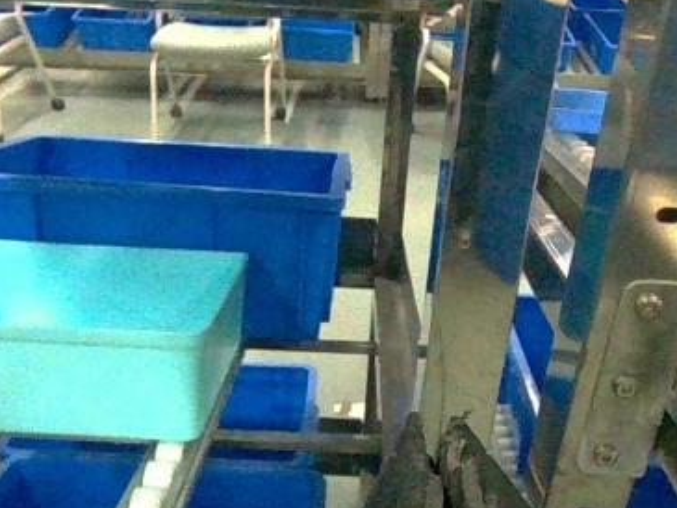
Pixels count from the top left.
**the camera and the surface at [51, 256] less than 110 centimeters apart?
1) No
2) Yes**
2

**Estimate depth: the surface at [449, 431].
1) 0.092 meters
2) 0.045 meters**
1

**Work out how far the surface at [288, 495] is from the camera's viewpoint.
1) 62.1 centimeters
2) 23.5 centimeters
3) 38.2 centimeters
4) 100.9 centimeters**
4

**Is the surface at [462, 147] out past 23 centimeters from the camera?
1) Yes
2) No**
1

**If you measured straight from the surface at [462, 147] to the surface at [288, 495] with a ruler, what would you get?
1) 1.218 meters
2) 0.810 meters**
2

